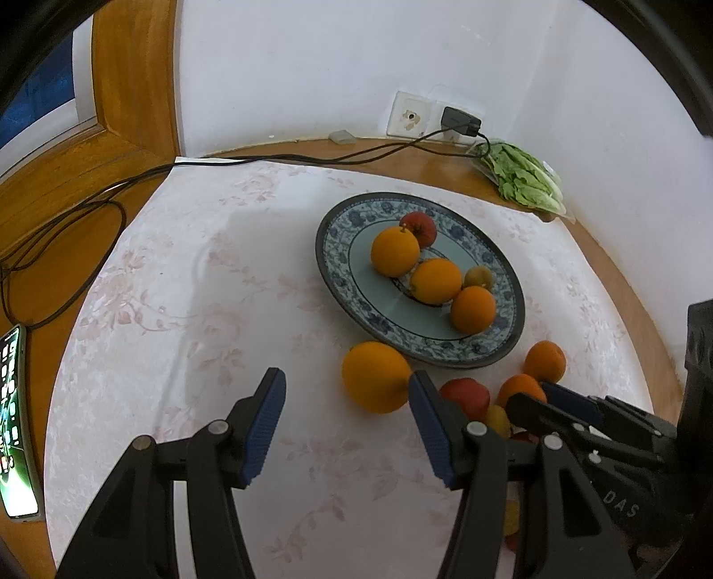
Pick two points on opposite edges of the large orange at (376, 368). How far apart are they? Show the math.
True size: about 3.6 cm
Edge pixels: (368, 413), (382, 343)
Size in the image = sqrt((382 - 368)^2 + (413 - 343)^2) = 71 px
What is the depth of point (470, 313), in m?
0.16
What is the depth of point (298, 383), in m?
0.14
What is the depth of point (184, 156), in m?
0.27
